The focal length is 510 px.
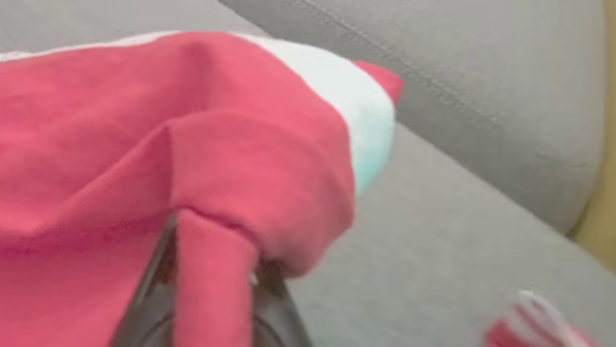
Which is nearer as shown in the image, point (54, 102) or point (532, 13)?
point (54, 102)

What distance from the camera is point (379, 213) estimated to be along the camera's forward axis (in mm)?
259

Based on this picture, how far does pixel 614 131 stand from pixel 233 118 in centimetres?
63.8

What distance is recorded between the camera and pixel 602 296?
31.4 cm

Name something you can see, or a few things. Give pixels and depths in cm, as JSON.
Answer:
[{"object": "garment", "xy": [212, 261], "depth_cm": 7.3}]

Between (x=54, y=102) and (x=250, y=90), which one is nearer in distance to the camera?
(x=250, y=90)

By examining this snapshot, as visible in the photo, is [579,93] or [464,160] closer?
[464,160]

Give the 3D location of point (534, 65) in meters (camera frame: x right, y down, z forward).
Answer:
(0.220, -0.107, 0.556)

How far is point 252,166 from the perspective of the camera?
0.081 m

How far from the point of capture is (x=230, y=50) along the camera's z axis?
0.096 metres

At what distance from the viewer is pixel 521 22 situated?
1.983ft

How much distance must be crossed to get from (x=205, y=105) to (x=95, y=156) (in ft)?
0.082

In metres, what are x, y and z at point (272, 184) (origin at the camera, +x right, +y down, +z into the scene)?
(-0.006, 0.002, 0.081)

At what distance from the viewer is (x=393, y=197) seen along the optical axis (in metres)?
0.275

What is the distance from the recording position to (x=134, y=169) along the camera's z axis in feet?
0.293

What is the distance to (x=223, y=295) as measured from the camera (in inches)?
2.77

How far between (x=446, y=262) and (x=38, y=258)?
0.670 feet

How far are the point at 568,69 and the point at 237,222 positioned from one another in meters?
0.604
